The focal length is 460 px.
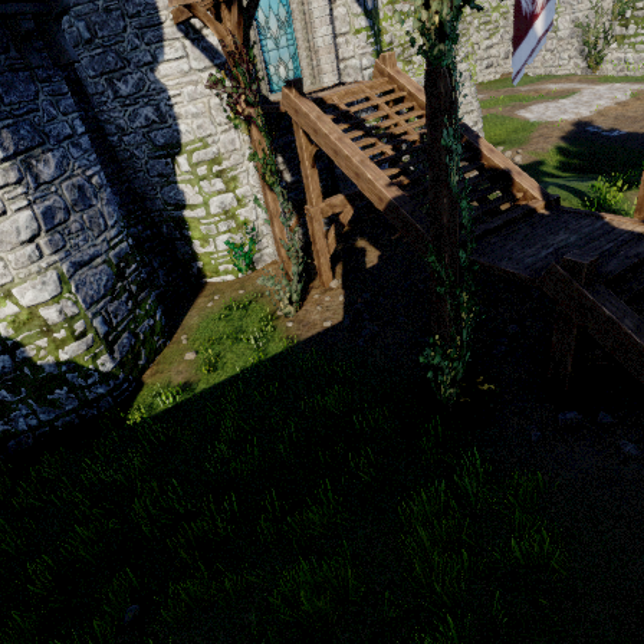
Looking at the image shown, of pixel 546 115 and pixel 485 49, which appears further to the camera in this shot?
pixel 485 49

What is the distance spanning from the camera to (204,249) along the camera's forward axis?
1584 cm

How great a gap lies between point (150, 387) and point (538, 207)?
1012 centimetres

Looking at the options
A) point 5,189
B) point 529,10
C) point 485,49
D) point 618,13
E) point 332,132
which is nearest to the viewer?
point 529,10

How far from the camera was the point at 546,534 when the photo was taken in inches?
226

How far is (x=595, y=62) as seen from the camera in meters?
31.0

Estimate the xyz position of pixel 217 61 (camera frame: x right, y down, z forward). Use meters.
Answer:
(-3.08, -7.51, 13.49)

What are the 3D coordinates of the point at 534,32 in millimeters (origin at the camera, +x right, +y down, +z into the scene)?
(2636, -3630, 6140)

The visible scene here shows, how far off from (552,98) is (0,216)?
1095 inches

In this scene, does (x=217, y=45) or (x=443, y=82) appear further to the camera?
(x=217, y=45)

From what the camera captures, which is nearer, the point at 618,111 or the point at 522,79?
the point at 618,111

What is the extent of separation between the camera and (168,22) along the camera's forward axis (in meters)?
12.5

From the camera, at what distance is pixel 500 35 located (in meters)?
33.0

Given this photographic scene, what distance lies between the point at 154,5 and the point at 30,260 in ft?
25.9

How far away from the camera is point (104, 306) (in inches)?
425

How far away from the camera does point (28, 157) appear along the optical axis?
8.95 metres

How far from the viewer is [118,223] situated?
37.6ft

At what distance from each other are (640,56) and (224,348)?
3136 centimetres

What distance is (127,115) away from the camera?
45.4ft

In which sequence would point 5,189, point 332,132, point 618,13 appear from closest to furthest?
1. point 5,189
2. point 332,132
3. point 618,13

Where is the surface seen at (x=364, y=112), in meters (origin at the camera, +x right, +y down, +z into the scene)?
(1.42, -7.36, 16.75)

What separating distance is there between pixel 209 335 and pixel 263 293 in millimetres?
2541

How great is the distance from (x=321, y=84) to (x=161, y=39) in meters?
5.05
